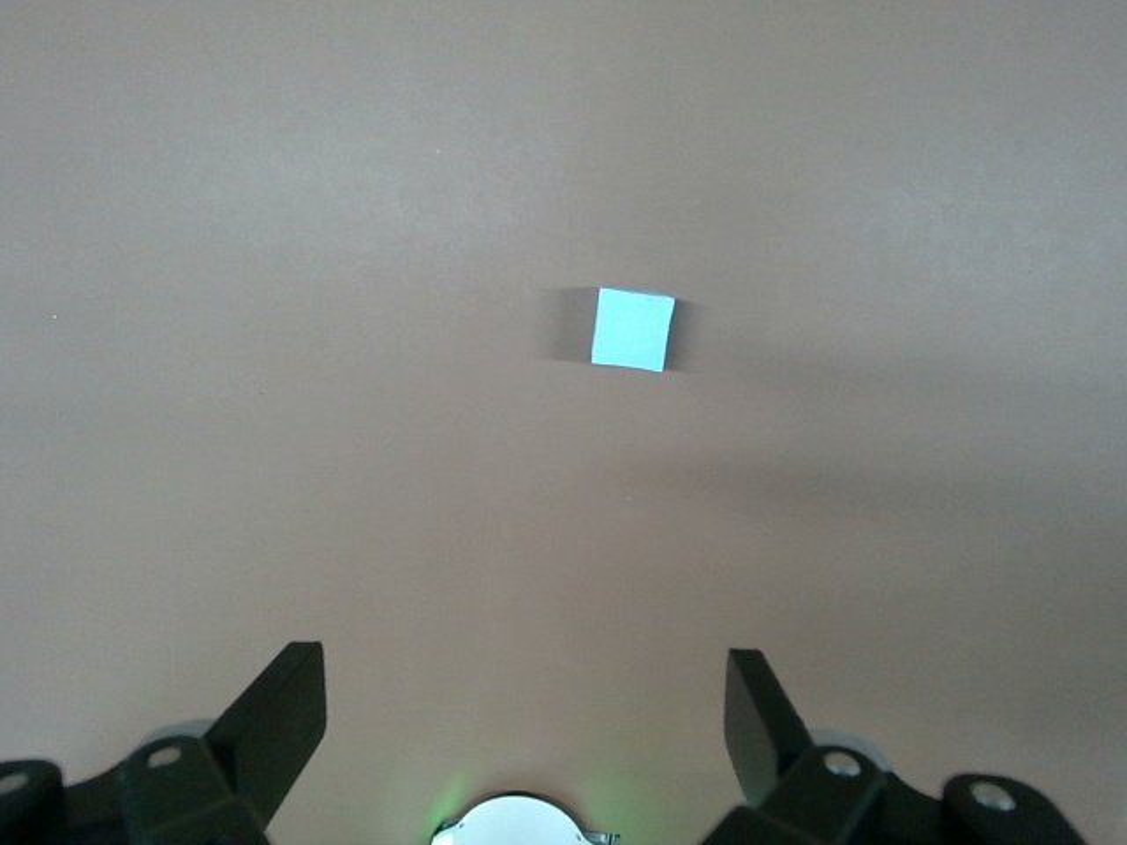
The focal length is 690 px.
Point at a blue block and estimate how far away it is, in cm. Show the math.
Position in the image: (631, 321)
Opposite edges: (628, 366), (637, 292)
Apparent size = √((637 − 628)² + (366 − 292)²) = 75 px
Actual size ≈ 5.8 cm
Depth = focal length × actual size / apparent size = 690 × 5.8 / 75 = 53.4 cm
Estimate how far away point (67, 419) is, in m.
0.636
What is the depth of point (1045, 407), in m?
0.601
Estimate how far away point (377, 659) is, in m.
0.684
